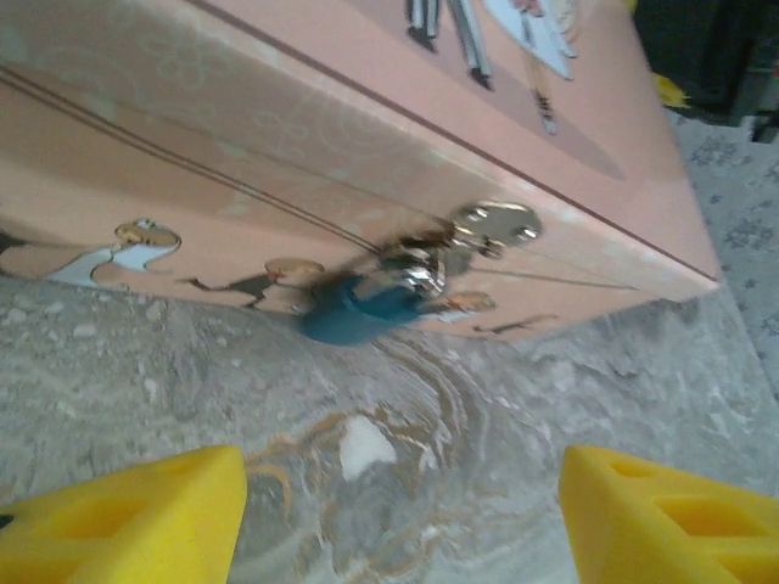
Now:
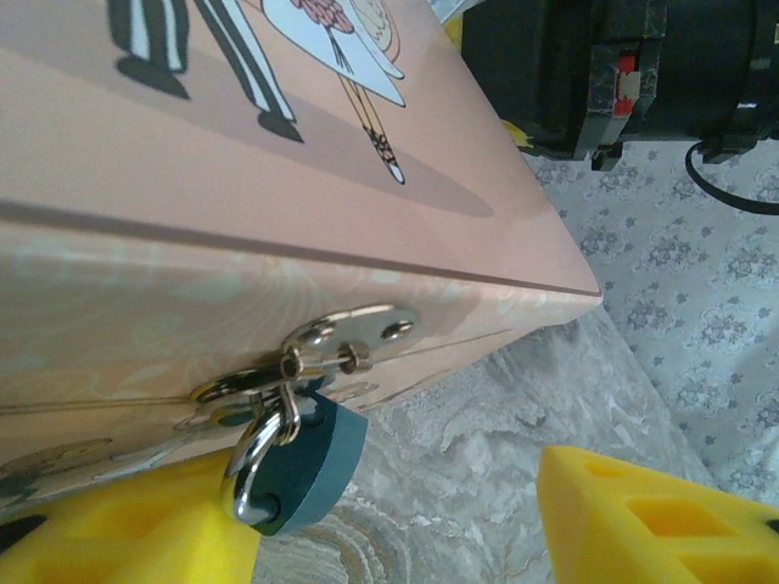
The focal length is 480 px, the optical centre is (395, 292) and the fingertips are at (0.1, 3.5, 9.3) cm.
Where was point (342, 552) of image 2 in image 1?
[439, 394]
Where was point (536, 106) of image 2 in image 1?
[698, 66]
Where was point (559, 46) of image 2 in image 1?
[734, 8]
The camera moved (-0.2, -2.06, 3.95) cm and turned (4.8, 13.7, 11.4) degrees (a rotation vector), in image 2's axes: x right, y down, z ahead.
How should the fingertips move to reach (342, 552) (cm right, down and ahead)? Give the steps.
Same point in image 1: (439, 394)
Lens distortion: small
With the camera's turn undone = (439, 394) rotated by (-4.8, -13.7, -11.4) degrees = (348, 438)
Parallax in y = 438 - 552 = -114 px
Pixels from centre = 438 - 292 = 146 px
Depth = (focal length * move down - pixels from centre * move ahead) / parallax = (480 * (-2.06) - 146 * 3.95) / (-114) = (-988.8 - 576.7) / (-114) = -1565.5 / (-114) = 13.7 cm
Right of the camera = (x - centre x) * depth / focal length = (342 - 395) * 13.7 / 480 = -1.5 cm
Down from the camera = (y - centre y) * depth / focal length = (552 - 292) * 13.7 / 480 = 7.4 cm
From the fingertips = (right, down, depth) - fingertips = (-1.5, 7.4, 13.7) - (0.1, 3.5, 9.3) = (-1.6, 3.9, 4.4) cm
Would the fingertips close on that exact spot? no
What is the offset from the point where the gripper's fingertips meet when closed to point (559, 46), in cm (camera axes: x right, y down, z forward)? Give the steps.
Same point in image 1: (734, 8)
Lens distortion: small
With the camera's turn undone = (734, 8) rotated by (-4.8, -13.7, -11.4) degrees = (527, 46)
Parallax in x = 527 - 559 = -32 px
Pixels from centre = 527 - 395 = 132 px
Depth = (focal length * move right - pixels from centre * move ahead) / parallax = (480 * (-0.2) - 132 * 3.95) / (-32) = (-96 - 521.4) / (-32) = -617.4 / (-32) = 19.3 cm
Right of the camera ~ 6.7 cm
Down from the camera ~ -10.0 cm
From the fingertips = (right, down, depth) - fingertips = (6.7, -10.0, 19.3) - (0.1, 3.5, 9.3) = (6.6, -13.5, 10.0) cm
Would the fingertips close on that exact spot? no
